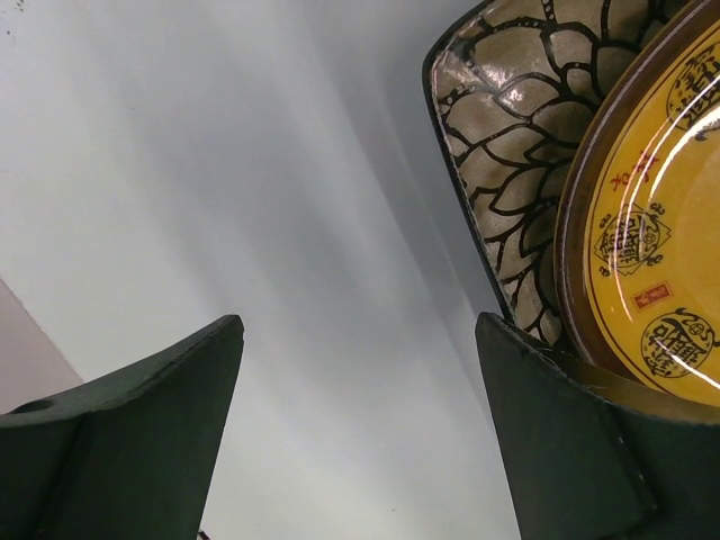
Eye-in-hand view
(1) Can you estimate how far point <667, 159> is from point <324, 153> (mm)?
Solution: Approximately 103 mm.
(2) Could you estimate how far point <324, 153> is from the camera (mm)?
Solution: Approximately 155 mm.
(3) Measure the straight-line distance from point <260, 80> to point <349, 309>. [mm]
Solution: Approximately 90 mm.
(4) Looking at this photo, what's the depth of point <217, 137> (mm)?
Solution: Approximately 161 mm.
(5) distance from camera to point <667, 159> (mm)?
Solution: Approximately 120 mm.
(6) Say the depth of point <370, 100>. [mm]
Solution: Approximately 145 mm.
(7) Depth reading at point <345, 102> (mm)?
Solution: Approximately 147 mm.
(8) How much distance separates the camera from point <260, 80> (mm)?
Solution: Approximately 150 mm.
